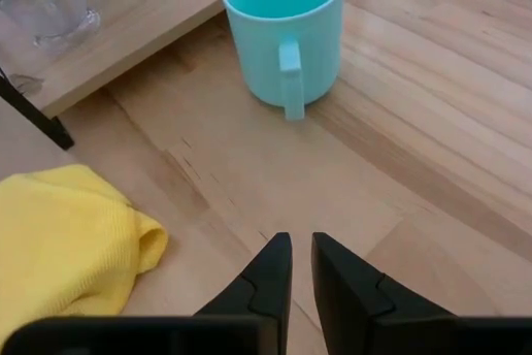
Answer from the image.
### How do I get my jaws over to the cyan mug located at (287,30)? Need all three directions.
Left by 0.2 cm, up by 7.5 cm, forward by 14.1 cm.

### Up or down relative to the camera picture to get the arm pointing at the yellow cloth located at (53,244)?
Down.

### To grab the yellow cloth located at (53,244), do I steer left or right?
Left.

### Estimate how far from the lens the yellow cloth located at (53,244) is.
Around 21.0 cm.

